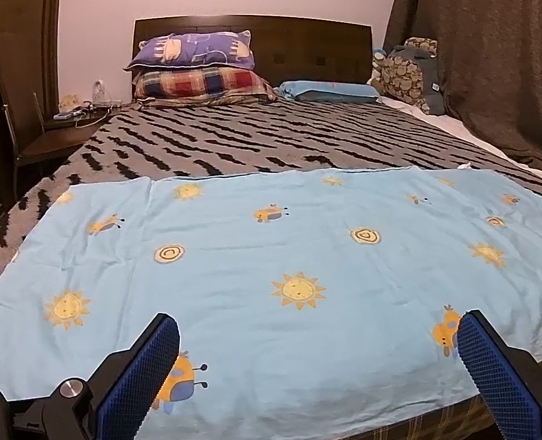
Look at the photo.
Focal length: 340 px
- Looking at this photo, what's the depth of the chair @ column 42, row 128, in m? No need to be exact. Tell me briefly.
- Its depth is about 1.48m.
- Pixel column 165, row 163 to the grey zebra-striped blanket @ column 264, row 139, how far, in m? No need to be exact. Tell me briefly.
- 0.33m
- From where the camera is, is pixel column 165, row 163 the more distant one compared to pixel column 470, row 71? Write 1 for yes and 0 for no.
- 0
